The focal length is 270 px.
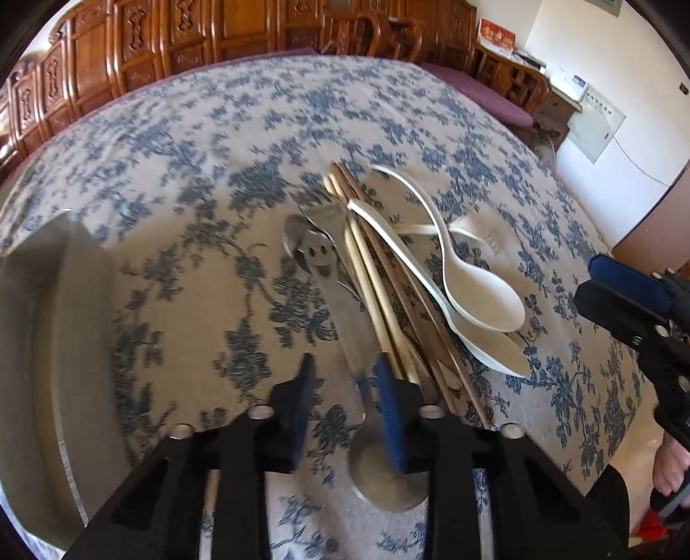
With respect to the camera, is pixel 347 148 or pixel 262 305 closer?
pixel 262 305

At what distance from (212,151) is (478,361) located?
0.286 meters

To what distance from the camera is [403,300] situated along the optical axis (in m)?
0.152

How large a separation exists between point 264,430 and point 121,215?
0.226m

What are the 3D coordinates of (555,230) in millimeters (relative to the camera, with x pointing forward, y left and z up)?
(231, -234, 58)

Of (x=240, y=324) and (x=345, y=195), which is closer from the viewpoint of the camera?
(x=240, y=324)

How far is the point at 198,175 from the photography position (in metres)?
0.202

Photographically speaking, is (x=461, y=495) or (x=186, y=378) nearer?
(x=461, y=495)

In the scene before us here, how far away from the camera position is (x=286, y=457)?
0.200 feet

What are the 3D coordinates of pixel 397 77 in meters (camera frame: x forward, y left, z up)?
(0.413, -0.101, 0.398)

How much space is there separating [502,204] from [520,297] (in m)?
0.109

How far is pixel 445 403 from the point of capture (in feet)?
0.427

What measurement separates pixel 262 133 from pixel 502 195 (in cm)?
25.9

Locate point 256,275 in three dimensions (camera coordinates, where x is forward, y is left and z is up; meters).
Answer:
(0.159, 0.054, 0.003)

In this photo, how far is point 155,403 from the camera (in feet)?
0.365

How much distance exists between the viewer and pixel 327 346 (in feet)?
0.467

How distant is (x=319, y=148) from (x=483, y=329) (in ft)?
0.684

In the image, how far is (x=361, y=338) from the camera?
5.80 inches

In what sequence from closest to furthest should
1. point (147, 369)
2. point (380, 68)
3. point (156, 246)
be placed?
point (147, 369) → point (156, 246) → point (380, 68)

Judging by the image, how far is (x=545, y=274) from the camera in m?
0.195

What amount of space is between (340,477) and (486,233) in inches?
8.13

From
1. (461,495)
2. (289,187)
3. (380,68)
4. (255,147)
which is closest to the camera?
(461,495)

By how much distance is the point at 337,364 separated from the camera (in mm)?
138
